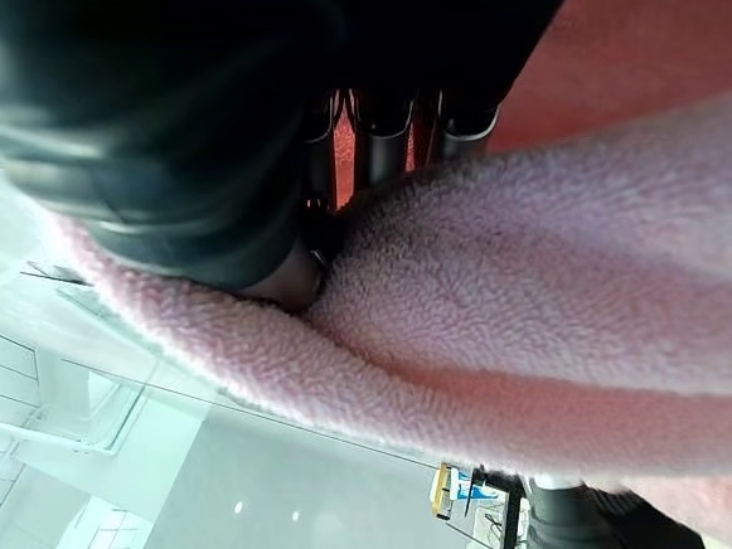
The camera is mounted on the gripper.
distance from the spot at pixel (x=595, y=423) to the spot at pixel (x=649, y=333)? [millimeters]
26 mm
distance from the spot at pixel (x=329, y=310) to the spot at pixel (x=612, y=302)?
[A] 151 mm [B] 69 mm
[B] 69 mm
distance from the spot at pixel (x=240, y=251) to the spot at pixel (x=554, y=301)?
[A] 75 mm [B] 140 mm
[A] 75 mm
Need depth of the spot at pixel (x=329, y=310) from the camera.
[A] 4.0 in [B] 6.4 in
[A] 4.0 in
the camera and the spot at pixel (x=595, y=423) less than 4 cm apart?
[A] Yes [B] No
[B] No
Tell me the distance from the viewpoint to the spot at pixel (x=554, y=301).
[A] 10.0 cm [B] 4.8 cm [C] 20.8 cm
[A] 10.0 cm
